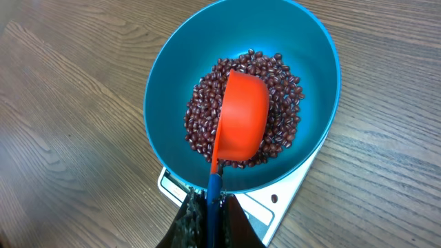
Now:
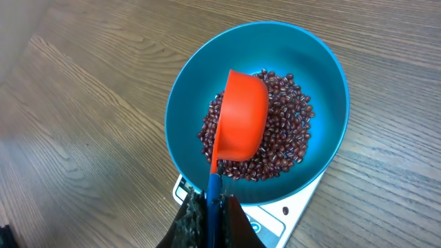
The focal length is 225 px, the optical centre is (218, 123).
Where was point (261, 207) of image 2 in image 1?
[248, 194]
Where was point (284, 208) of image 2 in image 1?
[273, 196]
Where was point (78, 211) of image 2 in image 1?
[61, 204]
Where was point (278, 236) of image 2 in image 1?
[267, 225]
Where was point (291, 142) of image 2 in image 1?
[279, 126]
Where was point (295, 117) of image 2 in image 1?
[284, 99]
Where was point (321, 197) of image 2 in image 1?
[311, 184]
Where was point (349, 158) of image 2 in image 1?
[341, 143]
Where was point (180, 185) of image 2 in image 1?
[165, 175]
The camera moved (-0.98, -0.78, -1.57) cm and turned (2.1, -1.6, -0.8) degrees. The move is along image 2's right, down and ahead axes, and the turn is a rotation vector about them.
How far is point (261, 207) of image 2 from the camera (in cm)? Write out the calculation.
In image 1: (248, 194)
Lens distortion: small
Without the rotation = (248, 194) rotated by (-2.1, 1.6, 0.8) degrees = (254, 204)
Parallax in x = 254 - 261 = -7 px, too small to triangulate
Estimated depth: about 24.6 cm
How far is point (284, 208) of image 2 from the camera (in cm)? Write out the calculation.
In image 1: (273, 196)
Lens distortion: small
Without the rotation = (273, 196) rotated by (-2.1, 1.6, 0.8) degrees = (279, 207)
Parallax in x = 279 - 284 = -5 px, too small to triangulate
Estimated depth: about 23.3 cm
